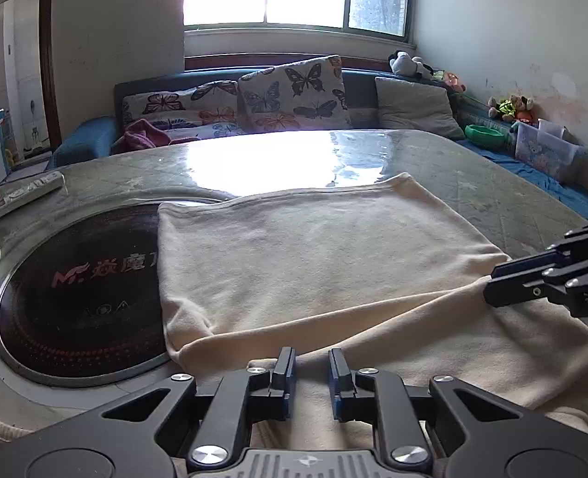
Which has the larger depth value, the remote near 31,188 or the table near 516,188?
The table, by depth.
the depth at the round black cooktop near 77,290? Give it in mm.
I'd estimate 236 millimetres.
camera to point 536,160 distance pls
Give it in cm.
It's about 167.8 centimetres away.
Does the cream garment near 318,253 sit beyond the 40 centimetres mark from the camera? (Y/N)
N
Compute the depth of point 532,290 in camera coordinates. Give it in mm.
It's about 166 millimetres away.
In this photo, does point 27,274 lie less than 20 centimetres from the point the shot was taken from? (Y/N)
N
